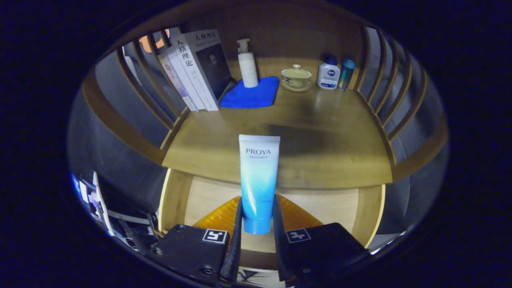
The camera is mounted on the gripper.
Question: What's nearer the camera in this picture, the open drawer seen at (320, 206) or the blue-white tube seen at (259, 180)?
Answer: The blue-white tube

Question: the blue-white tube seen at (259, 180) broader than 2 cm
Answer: Yes

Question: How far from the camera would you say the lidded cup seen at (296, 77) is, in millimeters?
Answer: Roughly 267 mm

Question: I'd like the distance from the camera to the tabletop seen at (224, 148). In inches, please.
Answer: Roughly 9.6 in

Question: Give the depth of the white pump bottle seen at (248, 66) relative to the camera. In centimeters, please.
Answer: Roughly 27.5 cm

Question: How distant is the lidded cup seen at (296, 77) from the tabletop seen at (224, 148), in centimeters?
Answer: Roughly 25.9 cm

